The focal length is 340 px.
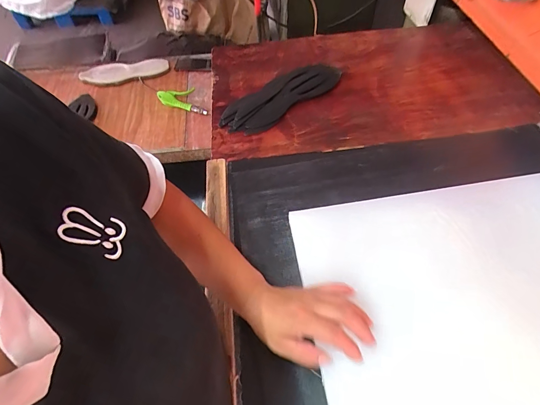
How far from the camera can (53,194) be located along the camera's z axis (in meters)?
0.202

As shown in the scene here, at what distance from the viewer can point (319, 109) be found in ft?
2.202

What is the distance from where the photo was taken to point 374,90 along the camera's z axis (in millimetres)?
702

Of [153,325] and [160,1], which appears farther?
[160,1]

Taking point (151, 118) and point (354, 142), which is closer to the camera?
point (354, 142)

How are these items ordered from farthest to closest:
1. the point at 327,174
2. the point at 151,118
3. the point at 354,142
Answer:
the point at 151,118
the point at 354,142
the point at 327,174

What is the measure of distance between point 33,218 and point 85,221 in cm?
3.0

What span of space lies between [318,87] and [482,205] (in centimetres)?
39.3

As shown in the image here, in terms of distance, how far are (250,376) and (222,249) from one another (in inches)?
6.13

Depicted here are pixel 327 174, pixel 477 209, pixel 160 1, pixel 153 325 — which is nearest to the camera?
pixel 153 325

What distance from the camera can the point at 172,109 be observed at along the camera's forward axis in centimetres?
105.3

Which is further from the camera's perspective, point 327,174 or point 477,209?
point 327,174

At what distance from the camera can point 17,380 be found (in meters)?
0.149

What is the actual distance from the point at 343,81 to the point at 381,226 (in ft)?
1.259

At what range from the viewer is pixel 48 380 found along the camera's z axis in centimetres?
16.0

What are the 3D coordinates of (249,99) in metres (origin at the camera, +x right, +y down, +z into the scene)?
(-0.044, -0.219, 0.716)

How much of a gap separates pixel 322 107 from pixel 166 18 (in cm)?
214.8

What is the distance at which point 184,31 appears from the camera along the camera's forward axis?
2264mm

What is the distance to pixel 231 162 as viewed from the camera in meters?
0.614

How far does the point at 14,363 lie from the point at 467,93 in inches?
32.23

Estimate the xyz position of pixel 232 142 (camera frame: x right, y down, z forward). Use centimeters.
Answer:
(-7.3, -11.7, 65.3)

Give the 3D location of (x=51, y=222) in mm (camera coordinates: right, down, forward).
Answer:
(-126, 12, 194)

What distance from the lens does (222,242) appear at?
402 mm
